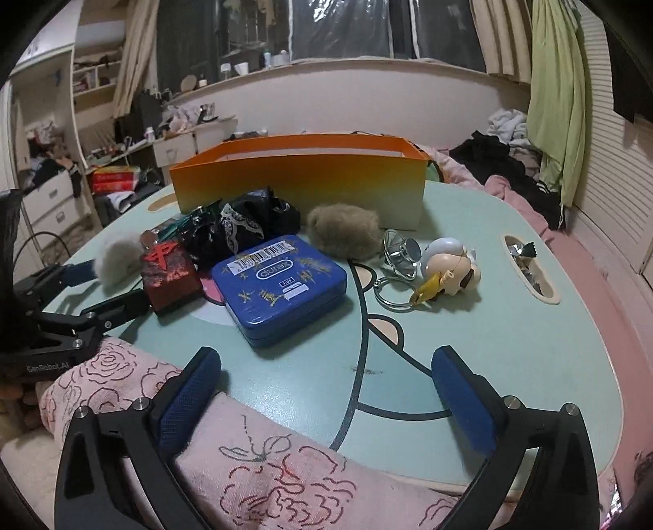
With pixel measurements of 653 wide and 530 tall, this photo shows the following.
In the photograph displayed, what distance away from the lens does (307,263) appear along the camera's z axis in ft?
0.482

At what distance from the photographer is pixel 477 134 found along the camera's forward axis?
3.079ft

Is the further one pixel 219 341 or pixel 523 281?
pixel 523 281

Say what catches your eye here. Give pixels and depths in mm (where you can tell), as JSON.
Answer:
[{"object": "white figure keychain", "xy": [447, 269], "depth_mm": 139}, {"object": "pink rose-print cloth", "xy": [245, 469]}, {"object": "blue tin", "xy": [282, 281], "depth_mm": 135}, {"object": "brown fur puff", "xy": [345, 235], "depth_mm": 173}]

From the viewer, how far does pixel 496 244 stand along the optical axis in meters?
0.205

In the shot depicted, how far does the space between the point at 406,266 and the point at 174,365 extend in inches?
6.18

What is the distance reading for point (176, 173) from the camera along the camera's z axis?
0.207 metres

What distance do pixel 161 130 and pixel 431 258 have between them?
2.233m

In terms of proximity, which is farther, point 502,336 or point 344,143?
point 344,143

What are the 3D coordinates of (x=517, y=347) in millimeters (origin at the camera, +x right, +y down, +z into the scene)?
(117, 44, 116)

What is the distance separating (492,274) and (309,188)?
167 millimetres

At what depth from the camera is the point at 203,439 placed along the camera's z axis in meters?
0.067

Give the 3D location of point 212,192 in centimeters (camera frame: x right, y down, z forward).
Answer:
(-11.1, -8.3, 21.6)

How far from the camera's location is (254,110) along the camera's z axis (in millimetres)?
1314

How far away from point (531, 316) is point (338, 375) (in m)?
0.144

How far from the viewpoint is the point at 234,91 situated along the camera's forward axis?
49.21 inches

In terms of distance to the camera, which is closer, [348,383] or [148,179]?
[348,383]

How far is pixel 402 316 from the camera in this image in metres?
0.142
